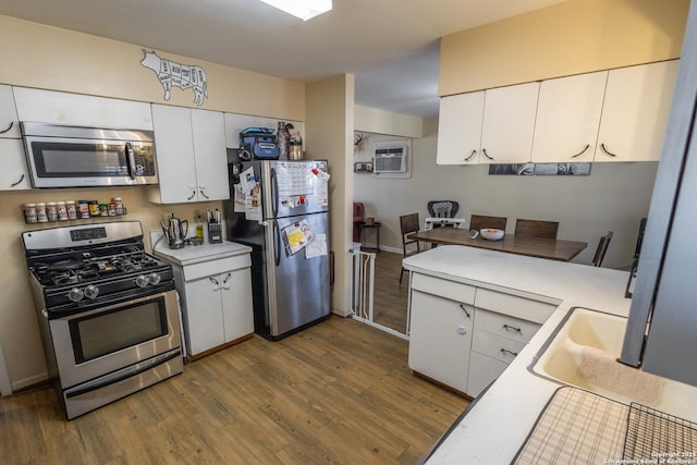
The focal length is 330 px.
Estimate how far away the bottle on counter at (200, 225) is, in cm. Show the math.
Opposite edges: (199, 214), (199, 238)
Actual size ≈ 21.8 cm
Size in the image = 238 - 214 = 24 px
Distance = focal length · actual size / size in the image = 330 · 21.8 / 24 = 299.8 cm
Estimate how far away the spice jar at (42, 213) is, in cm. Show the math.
Opposite edges: (40, 202), (43, 222)
Actual size ≈ 13.4 cm
Size in the image = √((43 - 40)² + (222 - 202)²) = 20 px
Distance = focal length · actual size / size in the image = 330 · 13.4 / 20 = 221.1 cm
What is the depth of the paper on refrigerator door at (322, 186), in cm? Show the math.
Opposite edges: (319, 168), (324, 205)
Actual size ≈ 34.8 cm
Size in the image = √((324 - 319)² + (205 - 168)²) = 37 px
Distance = focal length · actual size / size in the image = 330 · 34.8 / 37 = 310.4 cm
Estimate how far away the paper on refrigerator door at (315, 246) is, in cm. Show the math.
Opposite edges: (316, 233), (316, 257)
Actual size ≈ 21.9 cm
Size in the image = 257 - 233 = 24 px
Distance = focal length · actual size / size in the image = 330 · 21.9 / 24 = 301.1 cm
